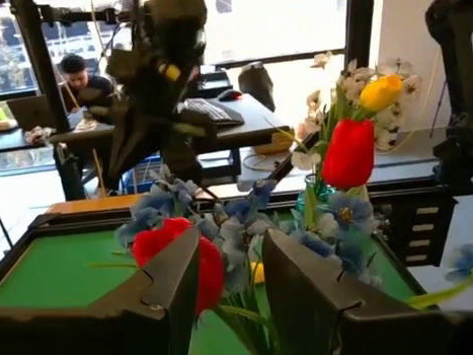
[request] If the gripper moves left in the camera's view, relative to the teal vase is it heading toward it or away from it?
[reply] away from it
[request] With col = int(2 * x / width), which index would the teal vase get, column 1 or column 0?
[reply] column 1
